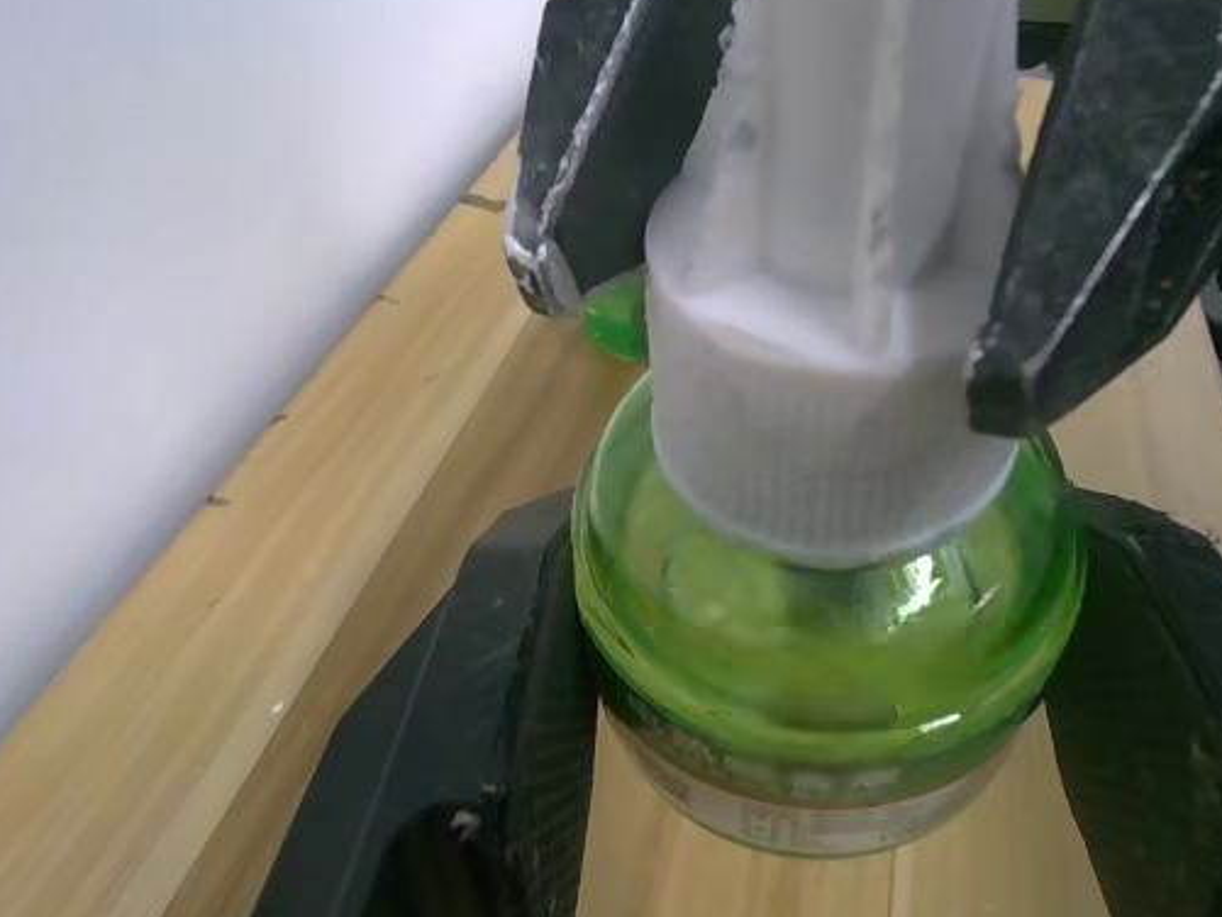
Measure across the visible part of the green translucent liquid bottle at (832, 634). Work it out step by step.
Actual size ≈ 3.5 cm
Edge pixels: (580, 594), (1050, 670)
Size in the image = √((1050 - 580)² + (670 - 594)²) = 476 px
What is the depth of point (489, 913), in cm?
6.0
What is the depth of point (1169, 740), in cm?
6.4
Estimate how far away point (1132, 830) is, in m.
0.069
